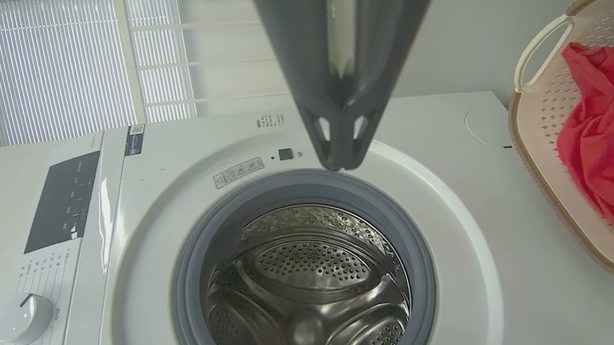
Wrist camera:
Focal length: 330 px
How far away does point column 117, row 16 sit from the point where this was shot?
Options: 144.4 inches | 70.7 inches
70.7 inches
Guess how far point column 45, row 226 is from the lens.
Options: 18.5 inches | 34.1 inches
18.5 inches
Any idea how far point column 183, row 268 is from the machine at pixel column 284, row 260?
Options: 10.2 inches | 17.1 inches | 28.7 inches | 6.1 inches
17.1 inches
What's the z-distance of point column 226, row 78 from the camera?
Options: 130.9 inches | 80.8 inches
80.8 inches
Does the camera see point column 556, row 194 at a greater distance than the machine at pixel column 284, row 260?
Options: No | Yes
No
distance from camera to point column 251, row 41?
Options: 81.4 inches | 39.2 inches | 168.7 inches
81.4 inches
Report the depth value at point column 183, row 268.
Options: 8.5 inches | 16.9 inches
16.9 inches
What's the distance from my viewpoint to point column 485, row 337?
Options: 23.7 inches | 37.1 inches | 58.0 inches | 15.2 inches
15.2 inches
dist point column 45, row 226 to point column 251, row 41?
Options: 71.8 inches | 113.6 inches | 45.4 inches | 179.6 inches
71.8 inches
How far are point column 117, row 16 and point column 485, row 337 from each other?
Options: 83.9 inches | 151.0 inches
83.9 inches
